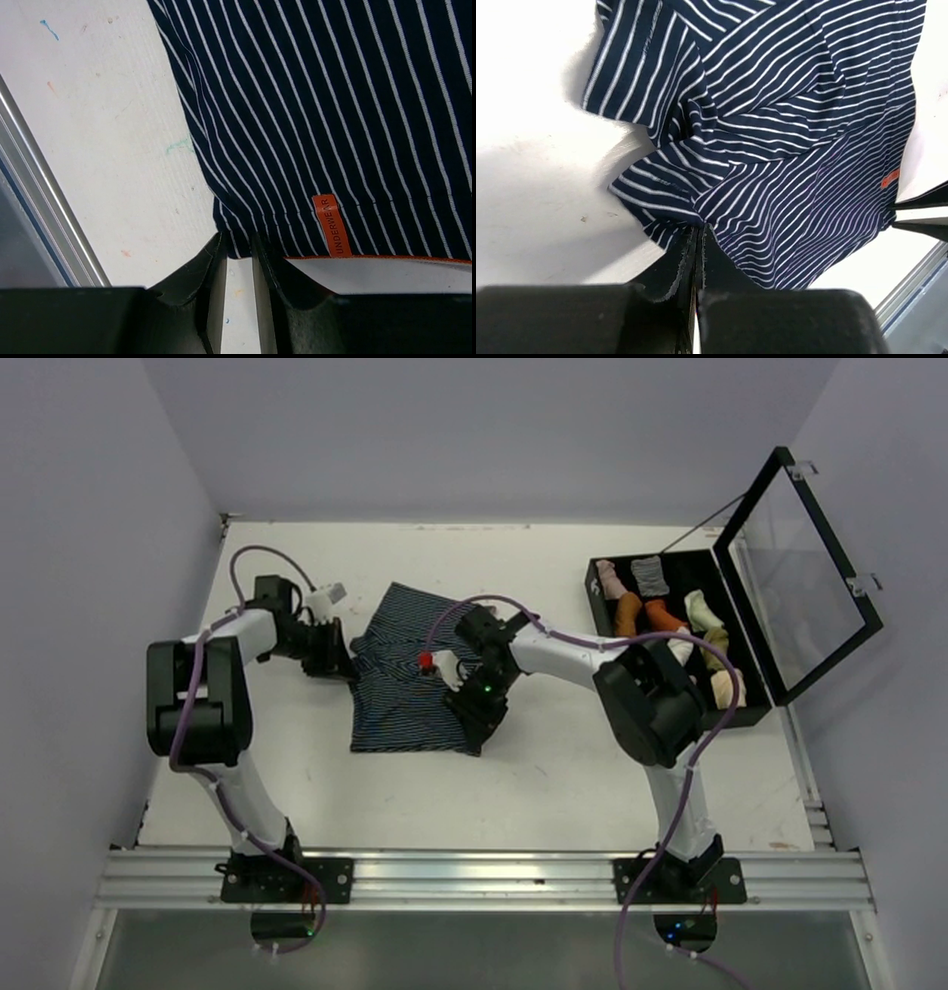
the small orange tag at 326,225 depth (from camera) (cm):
12.1
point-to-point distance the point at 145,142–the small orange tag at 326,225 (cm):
11.1
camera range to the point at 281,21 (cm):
10.2
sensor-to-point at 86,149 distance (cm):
20.1
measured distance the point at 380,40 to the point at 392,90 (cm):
1.6
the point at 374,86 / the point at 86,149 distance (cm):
18.6
